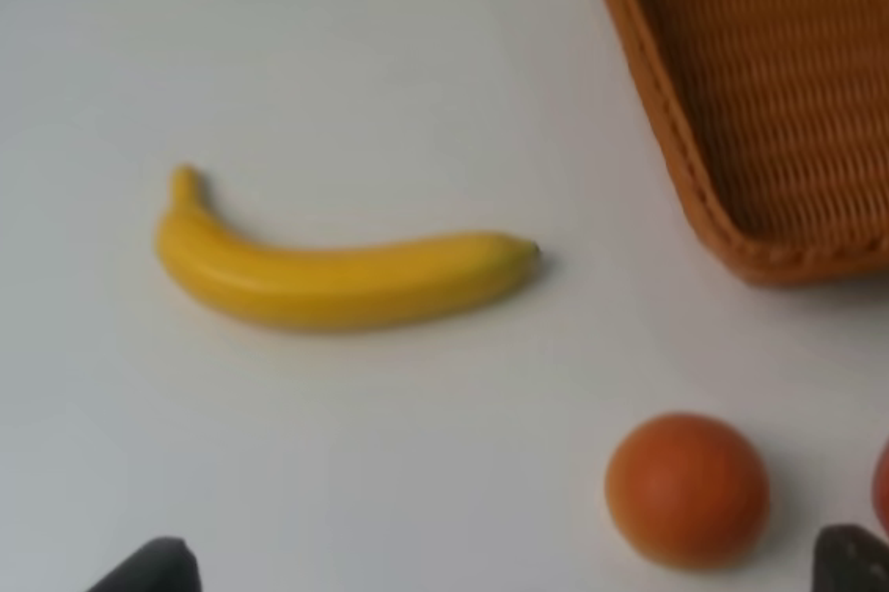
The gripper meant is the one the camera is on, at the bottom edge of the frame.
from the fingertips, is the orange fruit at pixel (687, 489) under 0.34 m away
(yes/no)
yes
